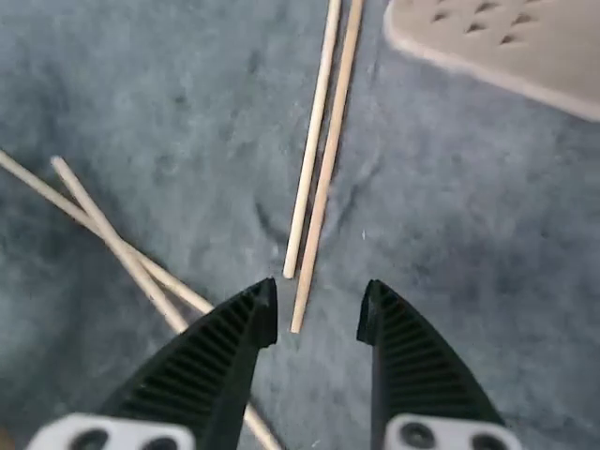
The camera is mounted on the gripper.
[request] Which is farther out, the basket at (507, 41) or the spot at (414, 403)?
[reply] the basket at (507, 41)
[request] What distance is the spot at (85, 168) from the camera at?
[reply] 23.6 centimeters
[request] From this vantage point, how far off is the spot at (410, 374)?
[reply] 9.2 centimeters
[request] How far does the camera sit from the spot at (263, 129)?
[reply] 22.7 centimeters
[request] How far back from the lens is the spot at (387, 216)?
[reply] 21.3 centimeters
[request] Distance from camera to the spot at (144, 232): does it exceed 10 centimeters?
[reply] yes
